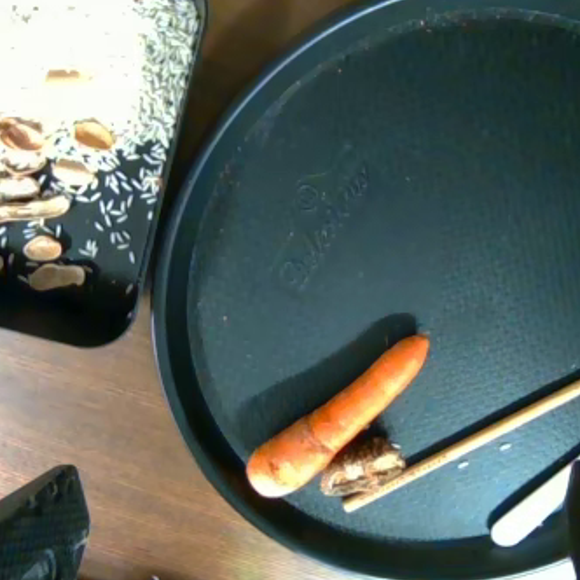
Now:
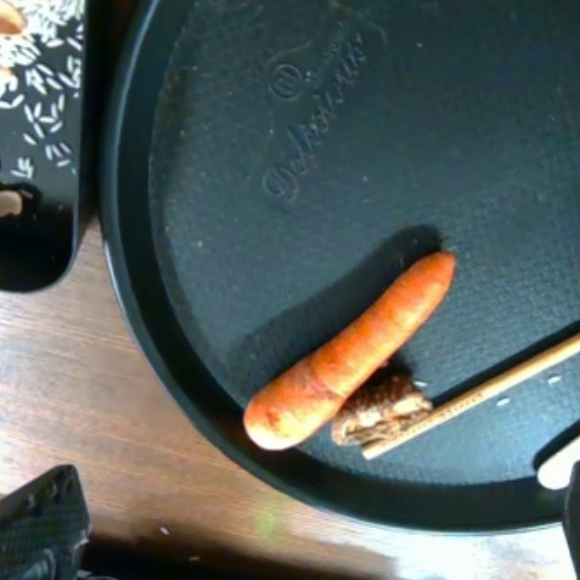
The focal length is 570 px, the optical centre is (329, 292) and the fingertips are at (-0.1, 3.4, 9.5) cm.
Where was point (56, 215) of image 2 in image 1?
[109, 288]
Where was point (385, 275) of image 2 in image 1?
[372, 351]
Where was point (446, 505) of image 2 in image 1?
[411, 559]
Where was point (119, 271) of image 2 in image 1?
[159, 335]
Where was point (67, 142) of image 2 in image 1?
[128, 230]
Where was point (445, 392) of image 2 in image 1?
[417, 453]
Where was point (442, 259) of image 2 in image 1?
[419, 340]
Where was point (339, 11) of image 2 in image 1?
[350, 151]
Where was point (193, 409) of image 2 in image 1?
[203, 458]
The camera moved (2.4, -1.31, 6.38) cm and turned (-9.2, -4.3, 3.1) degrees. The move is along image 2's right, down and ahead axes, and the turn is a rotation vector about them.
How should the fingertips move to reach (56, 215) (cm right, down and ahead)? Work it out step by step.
In image 1: (109, 288)
Lens distortion: small
With the camera's turn undone = (109, 288) rotated by (9.2, 4.3, -3.1) degrees = (152, 208)
Shift in x = 152 - 56 = 96 px
Pixels from centre = 152 - 329 = -177 px
Depth = (focal length × move right - pixels from centre × move ahead) / shift = (570 × 2.4 - (-177) × 6.38) / 96 = (1368 - (-1129.26)) / 96 = 2497.26 / 96 = 26.0 cm
Right of the camera = (x - centre x) × depth / focal length = (56 - 329) × 26.0 / 570 = -12.5 cm
Down from the camera = (y - centre y) × depth / focal length = (215 - 292) × 26.0 / 570 = -3.5 cm
Offset = (right, down, depth) - fingertips = (-12.5, -3.5, 26.0) - (-0.1, 3.4, 9.5) = (-12.4, -6.9, 16.5) cm
Between the fingers? no
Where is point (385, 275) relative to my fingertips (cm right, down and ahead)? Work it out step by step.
In image 1: (372, 351)
Lens distortion: small
With the camera's turn undone = (372, 351) rotated by (9.2, 4.3, -3.1) degrees = (416, 256)
Shift in x = 416 - 385 = 31 px
Pixels from centre = 416 - 329 = 87 px
Depth = (focal length × move right - pixels from centre × move ahead) / shift = (570 × 2.4 - 87 × 6.38) / 31 = (1368 - 555.06) / 31 = 812.94 / 31 = 26.2 cm
Right of the camera = (x - centre x) × depth / focal length = (385 - 329) × 26.2 / 570 = 2.6 cm
Down from the camera = (y - centre y) × depth / focal length = (275 - 292) × 26.2 / 570 = -0.8 cm
Offset = (right, down, depth) - fingertips = (2.6, -0.8, 26.2) - (-0.1, 3.4, 9.5) = (2.7, -4.2, 16.7) cm
Between the fingers? no
